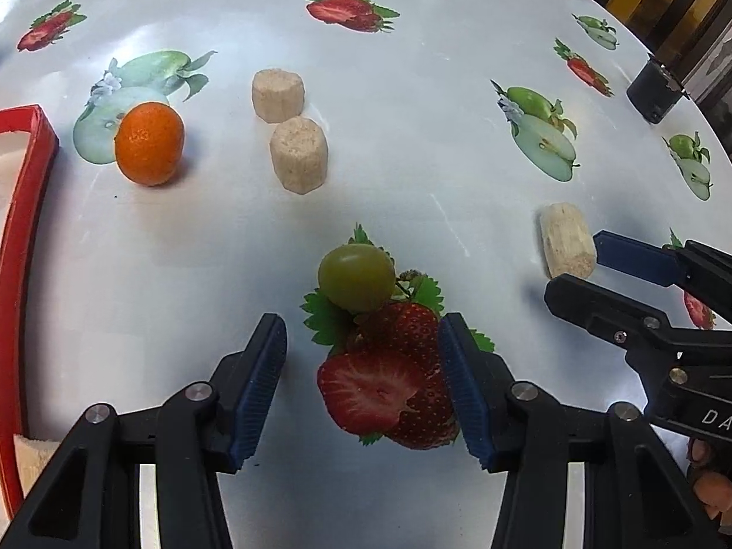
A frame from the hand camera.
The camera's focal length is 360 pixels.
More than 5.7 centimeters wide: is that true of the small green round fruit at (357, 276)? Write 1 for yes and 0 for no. 0
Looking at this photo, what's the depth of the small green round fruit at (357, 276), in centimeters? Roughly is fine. about 13 centimeters
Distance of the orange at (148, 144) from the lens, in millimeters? about 125 millimeters
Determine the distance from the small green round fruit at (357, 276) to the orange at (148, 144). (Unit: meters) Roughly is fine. about 0.10 meters
